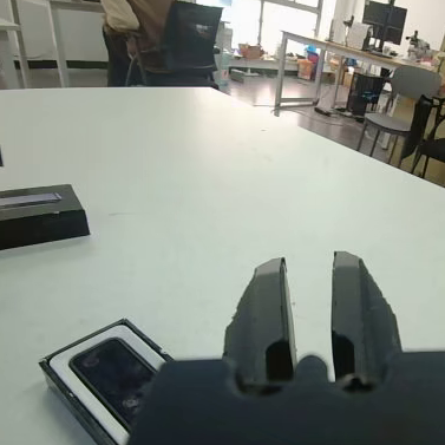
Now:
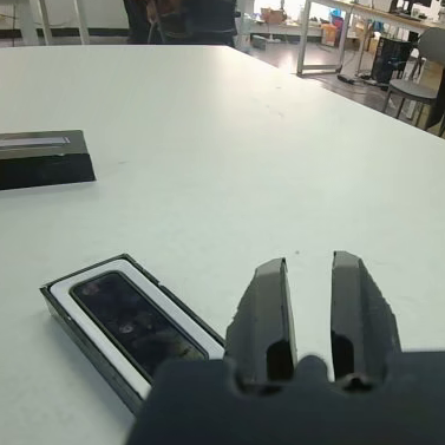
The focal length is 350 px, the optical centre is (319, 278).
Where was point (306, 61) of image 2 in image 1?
[283, 94]
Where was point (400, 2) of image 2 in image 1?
[372, 40]
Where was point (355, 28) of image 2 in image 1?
[330, 63]
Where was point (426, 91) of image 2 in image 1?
[400, 124]
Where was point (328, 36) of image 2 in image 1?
[304, 70]
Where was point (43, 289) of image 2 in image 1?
[42, 363]
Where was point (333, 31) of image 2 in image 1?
[309, 65]
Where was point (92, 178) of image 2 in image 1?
[86, 233]
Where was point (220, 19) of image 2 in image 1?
[200, 56]
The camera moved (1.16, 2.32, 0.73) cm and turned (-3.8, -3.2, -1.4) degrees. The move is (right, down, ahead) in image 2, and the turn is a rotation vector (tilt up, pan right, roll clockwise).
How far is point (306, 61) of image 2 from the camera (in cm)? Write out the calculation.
Same point in image 1: (283, 94)
Lens distortion: small
With the camera's turn undone = (283, 94) rotated by (3.8, 3.2, 1.4) degrees = (307, 63)
Disparity in y = 63 - 61 = 2 px, too small to triangulate
Depth ≈ 374.4 cm
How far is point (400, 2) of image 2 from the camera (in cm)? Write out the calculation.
Same point in image 1: (372, 40)
Lens distortion: small
With the camera's turn undone = (372, 40) rotated by (3.8, 3.2, 1.4) degrees = (402, 3)
Disparity in x = 402 - 400 = 2 px, too small to triangulate
Depth ≈ 323.3 cm
